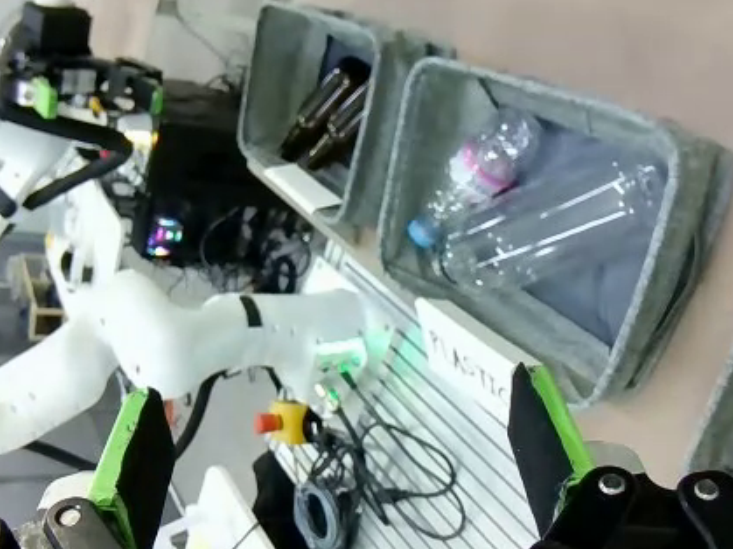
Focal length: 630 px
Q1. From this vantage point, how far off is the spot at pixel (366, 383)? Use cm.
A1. 99.4 centimeters

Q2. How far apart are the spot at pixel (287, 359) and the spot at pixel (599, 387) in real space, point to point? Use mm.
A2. 602 millimeters

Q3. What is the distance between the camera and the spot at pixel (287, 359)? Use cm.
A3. 96.7 centimeters

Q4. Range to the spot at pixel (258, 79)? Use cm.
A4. 84.9 centimeters

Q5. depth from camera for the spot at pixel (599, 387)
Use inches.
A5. 17.4 inches

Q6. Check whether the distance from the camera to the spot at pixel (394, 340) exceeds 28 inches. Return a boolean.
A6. true

